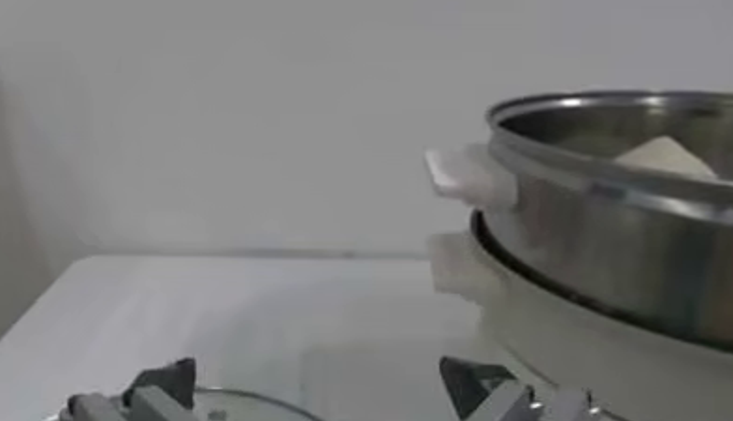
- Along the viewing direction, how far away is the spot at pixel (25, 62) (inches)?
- 25.1 in
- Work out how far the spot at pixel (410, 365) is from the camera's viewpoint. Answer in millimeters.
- 521 mm
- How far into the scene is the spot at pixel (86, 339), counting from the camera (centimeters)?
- 52.9 cm
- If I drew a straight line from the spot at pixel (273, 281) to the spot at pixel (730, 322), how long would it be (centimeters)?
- 46.4 cm
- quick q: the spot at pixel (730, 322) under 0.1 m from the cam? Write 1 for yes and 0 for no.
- 0
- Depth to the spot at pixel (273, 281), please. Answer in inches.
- 26.0 in
